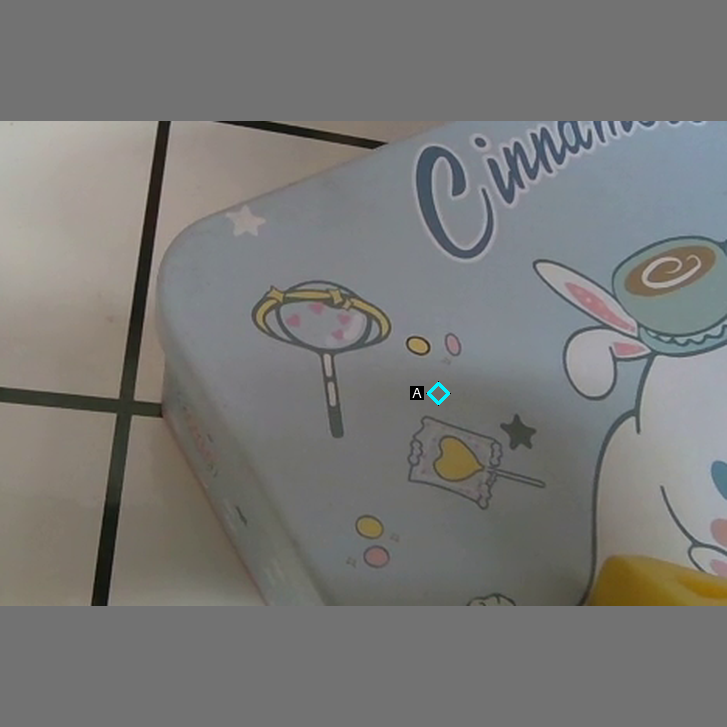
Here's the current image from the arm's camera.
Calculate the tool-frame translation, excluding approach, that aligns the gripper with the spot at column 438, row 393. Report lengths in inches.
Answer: 0.9 to the right / 1.0 up
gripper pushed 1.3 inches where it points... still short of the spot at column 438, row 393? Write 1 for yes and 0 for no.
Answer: 0
